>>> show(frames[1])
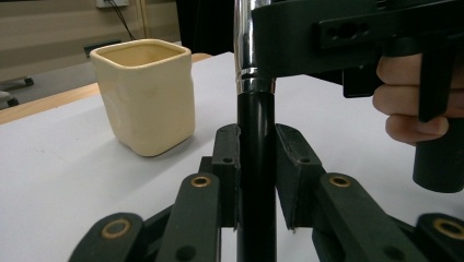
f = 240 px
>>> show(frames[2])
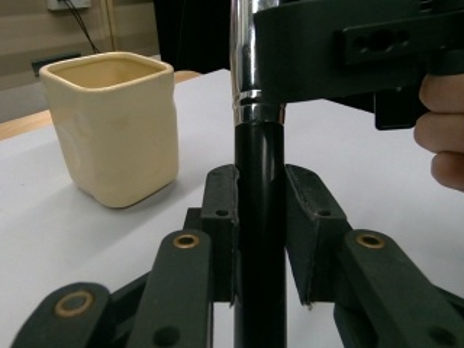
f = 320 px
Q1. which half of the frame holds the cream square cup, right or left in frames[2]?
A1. Left.

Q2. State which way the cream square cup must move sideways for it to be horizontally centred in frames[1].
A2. Right.

